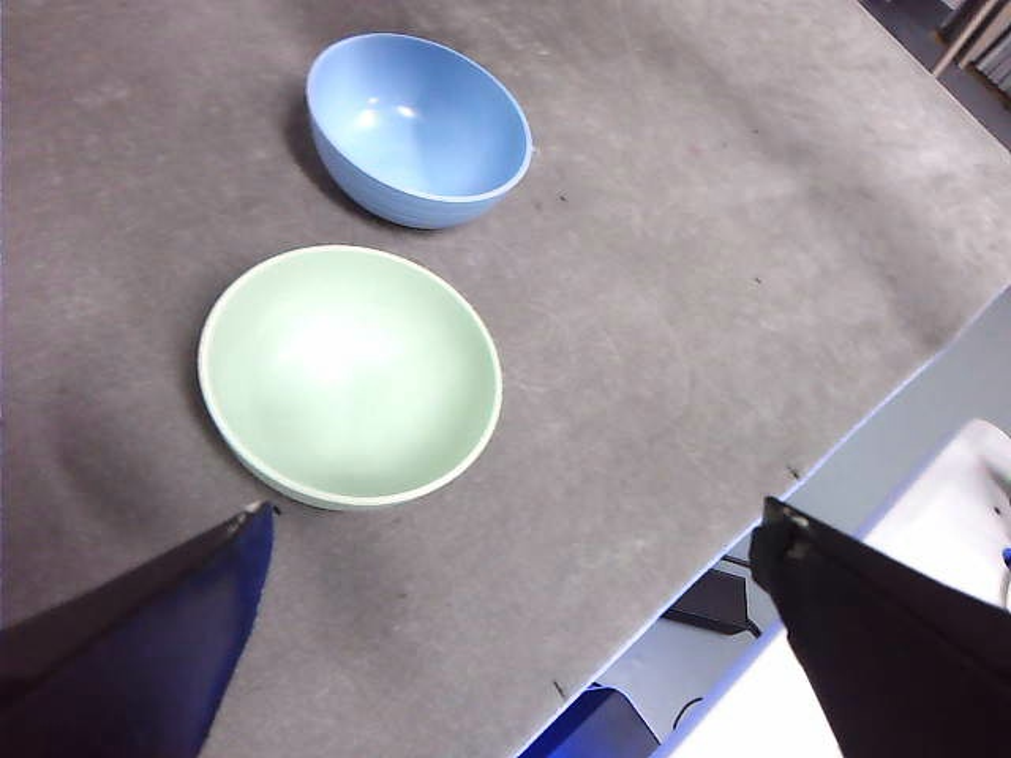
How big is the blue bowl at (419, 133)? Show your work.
Real span ~ 13.6 cm
Edges: (332, 46), (490, 204)
Apparent span = sqrt((490 - 332)**2 + (204 - 46)**2) = 223 px
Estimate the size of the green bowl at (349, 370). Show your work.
Real span ~ 13.8 cm
Edges: (199, 376), (499, 376)
Apparent span = 499 - 199 = 300 px
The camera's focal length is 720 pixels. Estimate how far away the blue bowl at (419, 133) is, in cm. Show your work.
Depth = focal length * real span / apparent span = 720 * 13.6 / 223 = 43.9 cm
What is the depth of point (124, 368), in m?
0.347
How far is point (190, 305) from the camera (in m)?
0.376
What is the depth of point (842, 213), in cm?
64.7
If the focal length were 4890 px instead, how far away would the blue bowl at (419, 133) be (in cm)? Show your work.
Depth = focal length * real span / apparent span = 4890 * 13.6 / 223 = 298.2 cm
